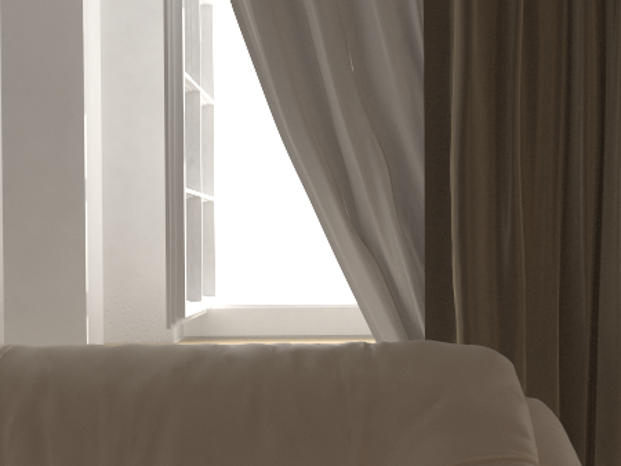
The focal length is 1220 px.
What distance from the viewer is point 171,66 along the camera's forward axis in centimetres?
286

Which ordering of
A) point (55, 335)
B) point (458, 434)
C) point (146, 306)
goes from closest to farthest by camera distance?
point (458, 434) → point (55, 335) → point (146, 306)

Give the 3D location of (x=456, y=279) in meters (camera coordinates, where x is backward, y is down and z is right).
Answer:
(-2.53, 0.10, 0.30)

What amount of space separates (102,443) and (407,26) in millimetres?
1206

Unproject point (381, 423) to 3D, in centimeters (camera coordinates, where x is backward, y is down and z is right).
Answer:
(-195, 31, 11)

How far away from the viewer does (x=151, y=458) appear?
193 cm

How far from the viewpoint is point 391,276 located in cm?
271

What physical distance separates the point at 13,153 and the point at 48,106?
144 millimetres

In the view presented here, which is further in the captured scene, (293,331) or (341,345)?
(293,331)

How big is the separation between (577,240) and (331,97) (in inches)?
24.3

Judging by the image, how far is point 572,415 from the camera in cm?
264

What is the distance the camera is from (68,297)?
307 cm

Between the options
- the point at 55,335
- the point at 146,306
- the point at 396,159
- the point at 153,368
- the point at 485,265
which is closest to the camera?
the point at 153,368

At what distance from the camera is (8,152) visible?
308 cm

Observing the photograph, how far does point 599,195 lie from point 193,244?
108 centimetres

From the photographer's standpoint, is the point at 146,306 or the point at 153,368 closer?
the point at 153,368

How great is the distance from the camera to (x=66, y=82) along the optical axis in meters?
3.07

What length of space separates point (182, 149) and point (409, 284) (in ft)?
2.06

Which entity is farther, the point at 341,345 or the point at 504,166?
the point at 504,166

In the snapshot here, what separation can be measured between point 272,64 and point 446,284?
611mm

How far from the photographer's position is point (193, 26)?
3.19 meters

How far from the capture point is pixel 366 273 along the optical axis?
2680 millimetres

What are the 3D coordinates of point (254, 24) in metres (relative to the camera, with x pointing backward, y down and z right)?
(-2.69, -0.45, -0.12)
